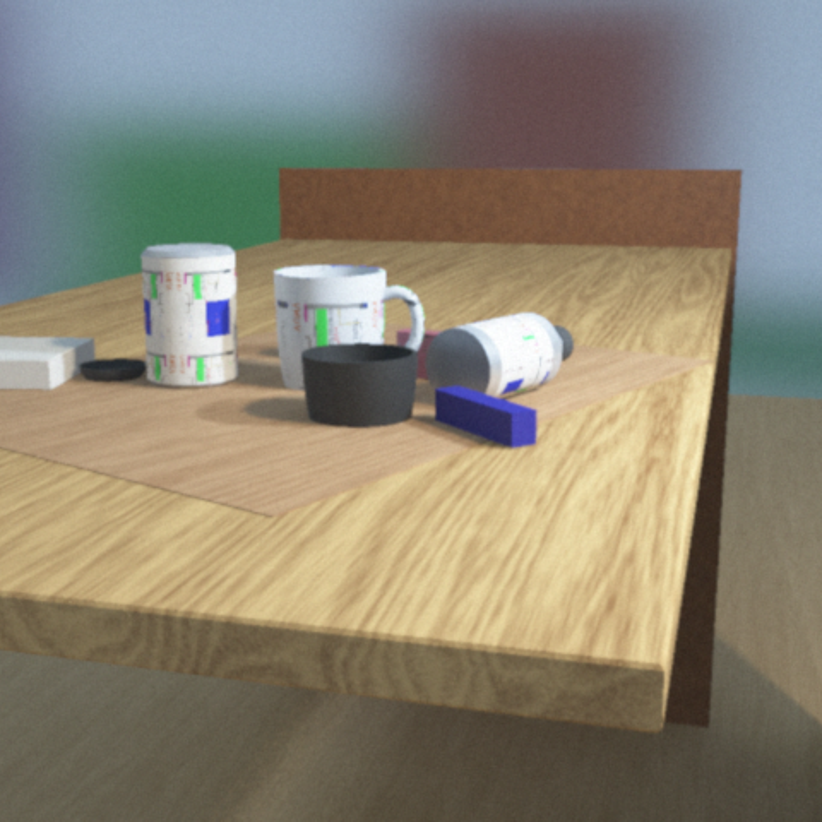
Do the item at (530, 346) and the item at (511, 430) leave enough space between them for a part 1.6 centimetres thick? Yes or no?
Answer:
yes
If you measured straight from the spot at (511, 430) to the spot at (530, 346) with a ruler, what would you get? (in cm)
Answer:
14.8
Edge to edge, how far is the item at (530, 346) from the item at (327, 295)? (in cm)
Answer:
4.0
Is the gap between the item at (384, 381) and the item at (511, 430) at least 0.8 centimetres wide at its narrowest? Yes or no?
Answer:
yes
